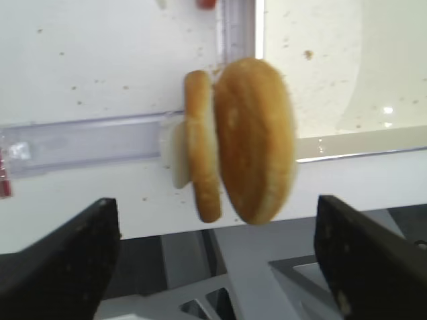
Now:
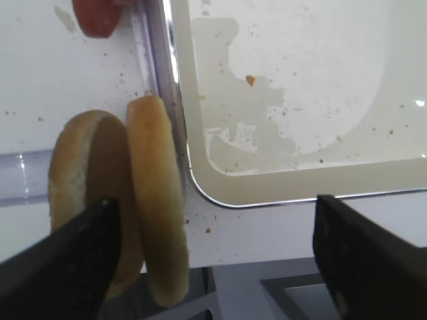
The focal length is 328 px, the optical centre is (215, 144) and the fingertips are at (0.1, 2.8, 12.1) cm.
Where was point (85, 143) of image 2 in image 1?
[210, 90]
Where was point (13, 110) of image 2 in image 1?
[102, 78]
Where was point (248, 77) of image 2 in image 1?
[306, 51]
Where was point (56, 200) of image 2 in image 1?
[195, 129]
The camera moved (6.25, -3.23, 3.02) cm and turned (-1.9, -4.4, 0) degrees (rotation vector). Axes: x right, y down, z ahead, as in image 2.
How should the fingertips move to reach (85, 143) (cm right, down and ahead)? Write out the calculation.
In image 1: (210, 90)
Lens distortion: small
Corrected for the turn = (210, 90) rotated by (1.9, 4.4, 0) degrees = (235, 79)
Disparity in x = 235 − 85 = 150 px
Pixels from centre = 235 − 215 = 20 px
Depth = (focal length × move right − pixels from centre × move ahead) / disparity = (328 × 6.25 − 20 × 3.02) / 150 = (2050 − 60.4) / 150 = 1989.6 / 150 = 13.3 cm
Right of the camera = (x − centre x) × depth / focal length = (85 − 215) × 13.3 / 328 = -5.3 cm
Down from the camera = (y − centre y) × depth / focal length = (143 − 144) × 13.3 / 328 = 0.0 cm
From the fingertips = (right, down, depth) − fingertips = (-5.3, 0.0, 13.3) − (0.1, 2.8, 12.1) = (-5.4, -2.8, 1.2) cm
Between the fingers? no
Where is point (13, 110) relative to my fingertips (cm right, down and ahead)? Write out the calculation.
In image 1: (102, 78)
Lens distortion: small
Corrected for the turn = (102, 78) rotated by (1.9, 4.4, 0) degrees = (129, 68)
Disparity in x = 129 − 13 = 116 px
Pixels from centre = 129 − 215 = -86 px
Depth = (focal length × move right − pixels from centre × move ahead) / disparity = (328 × 6.25 − (-86) × 3.02) / 116 = (2050 − (-259.72)) / 116 = 2309.72 / 116 = 19.9 cm
Right of the camera ≈ -12.1 cm
Down from the camera ≈ -2.0 cm
From the fingertips = (right, down, depth) − fingertips = (-12.1, -2.0, 19.9) − (0.1, 2.8, 12.1) = (-12.2, -4.8, 7.8) cm
Between the fingers? no
